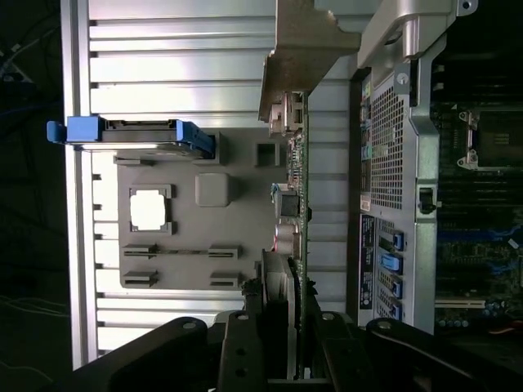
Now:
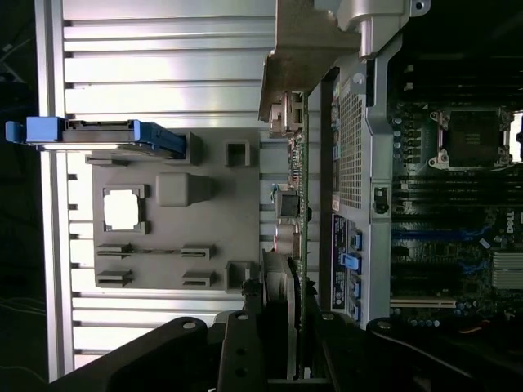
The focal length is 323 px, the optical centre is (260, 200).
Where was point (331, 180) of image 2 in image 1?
[359, 180]
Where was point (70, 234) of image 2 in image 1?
[95, 235]
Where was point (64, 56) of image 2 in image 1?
[90, 56]
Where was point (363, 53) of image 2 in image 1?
[407, 53]
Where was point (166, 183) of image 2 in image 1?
[206, 183]
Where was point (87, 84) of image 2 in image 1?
[111, 84]
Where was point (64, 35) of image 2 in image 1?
[89, 35]
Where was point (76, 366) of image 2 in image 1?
hidden
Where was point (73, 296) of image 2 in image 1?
[97, 296]
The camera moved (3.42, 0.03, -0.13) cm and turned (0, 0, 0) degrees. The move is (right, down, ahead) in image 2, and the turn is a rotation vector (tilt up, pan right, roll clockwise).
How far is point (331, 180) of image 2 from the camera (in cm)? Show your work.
Match in image 1: (359, 180)
Lens distortion: small
Without the rotation = (359, 180) rotated by (0, 0, 0) degrees = (359, 180)
Shift in x = 359 - 331 = 28 px
Pixels from centre = 359 - 260 = 99 px
Depth = (focal length · move right - pixels from centre · move ahead) / shift = (323 · 3.42 - 99 · (-0.13)) / 28 = (1104.66 - (-12.87)) / 28 = 1117.53 / 28 = 39.9 cm
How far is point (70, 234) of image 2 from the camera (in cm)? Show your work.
Match in image 1: (95, 235)
Lens distortion: small
Without the rotation = (95, 235) rotated by (0, 0, 0) degrees = (95, 235)
Shift in x = 95 - 70 = 25 px
Pixels from centre = 95 - 260 = -165 px
Depth = (focal length · move right - pixels from centre · move ahead) / shift = (323 · 3.42 - (-165) · (-0.13)) / 25 = (1104.66 - 21.45) / 25 = 1083.21 / 25 = 43.3 cm
